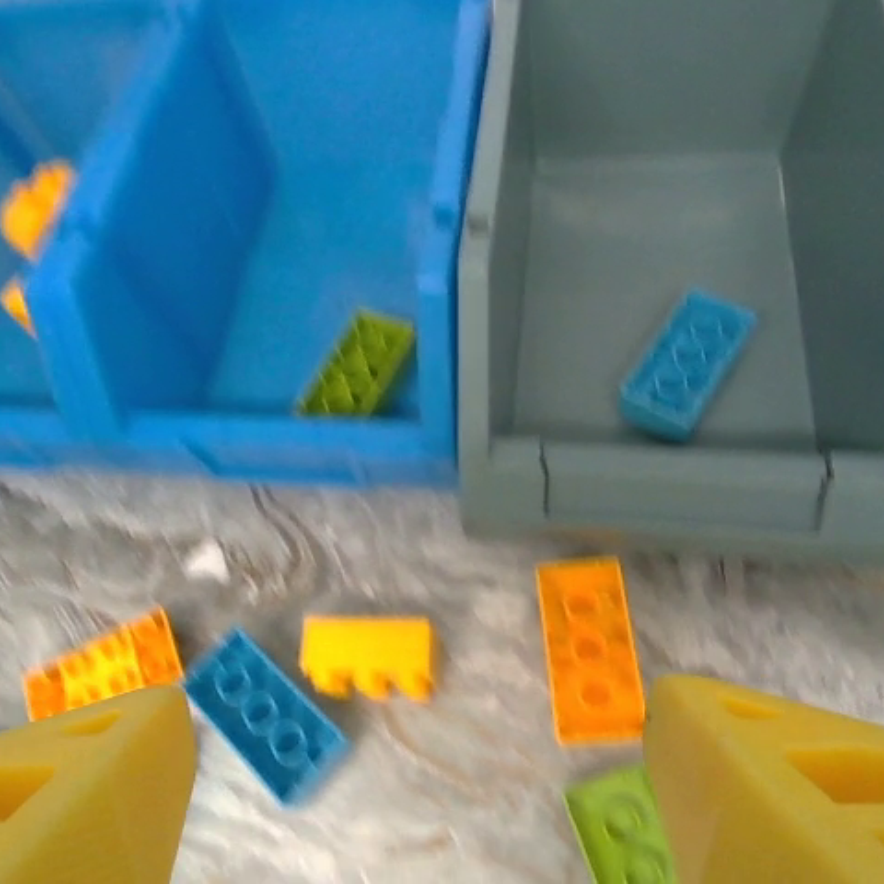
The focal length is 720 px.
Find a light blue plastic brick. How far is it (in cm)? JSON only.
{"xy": [262, 713], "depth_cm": 27.1}
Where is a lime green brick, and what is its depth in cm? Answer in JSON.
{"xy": [352, 387], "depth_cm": 32.6}
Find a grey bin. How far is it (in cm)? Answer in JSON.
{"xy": [757, 155], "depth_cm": 37.5}
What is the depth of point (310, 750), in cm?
26.0
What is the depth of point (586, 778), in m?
0.26
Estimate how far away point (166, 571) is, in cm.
32.7
